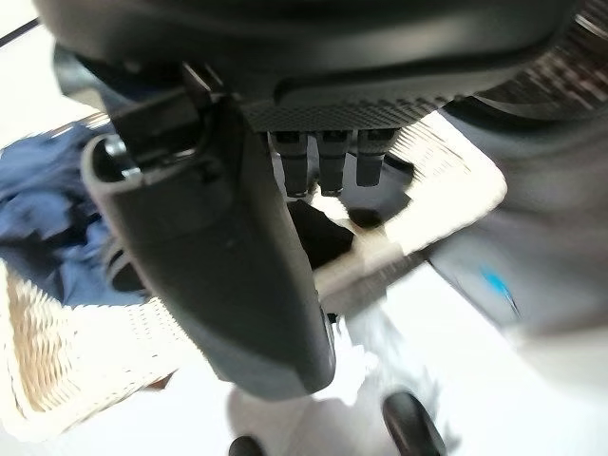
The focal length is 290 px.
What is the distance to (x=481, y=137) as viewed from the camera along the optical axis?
12.62 inches

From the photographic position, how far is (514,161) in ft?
1.032

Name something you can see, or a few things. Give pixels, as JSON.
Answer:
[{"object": "dark garment", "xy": [319, 237]}]
